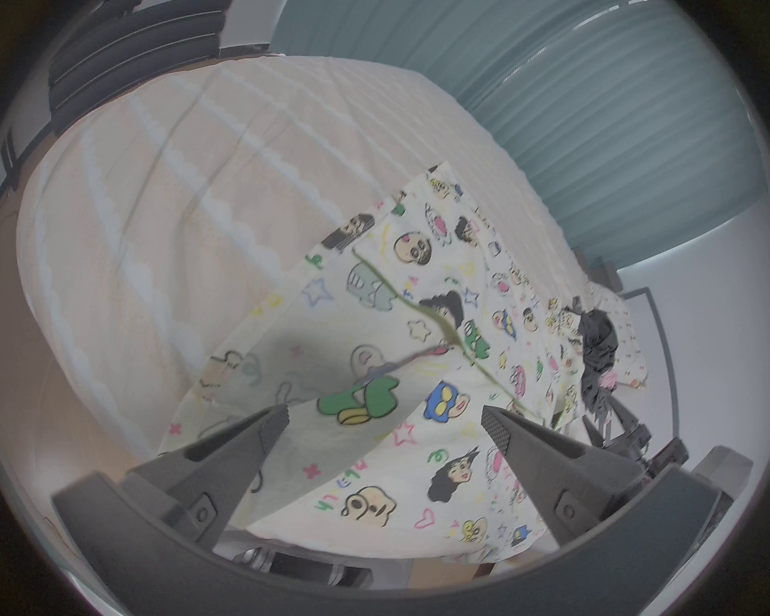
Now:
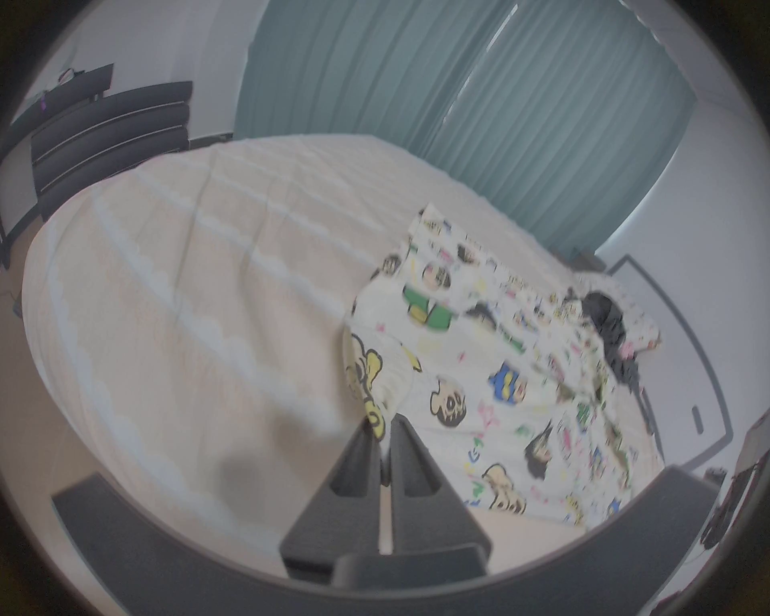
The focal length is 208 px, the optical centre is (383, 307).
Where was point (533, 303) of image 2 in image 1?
[526, 304]
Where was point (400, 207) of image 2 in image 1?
[409, 158]
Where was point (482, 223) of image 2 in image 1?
[507, 199]
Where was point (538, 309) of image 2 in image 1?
[528, 312]
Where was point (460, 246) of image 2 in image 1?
[462, 219]
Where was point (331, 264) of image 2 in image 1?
[284, 215]
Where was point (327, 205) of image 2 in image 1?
[314, 142]
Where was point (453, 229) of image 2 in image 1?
[463, 197]
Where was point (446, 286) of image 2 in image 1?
[422, 263]
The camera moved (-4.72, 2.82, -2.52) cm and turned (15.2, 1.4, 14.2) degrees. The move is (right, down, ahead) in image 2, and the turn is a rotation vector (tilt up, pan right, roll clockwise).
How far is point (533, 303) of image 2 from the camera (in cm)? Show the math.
Match in image 1: (526, 304)
Lens distortion: too large to triangulate
Depth by eye ~ 35.2 cm
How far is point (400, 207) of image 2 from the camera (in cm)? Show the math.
Match in image 1: (409, 158)
Lens distortion: too large to triangulate
Depth by eye ~ 35.4 cm
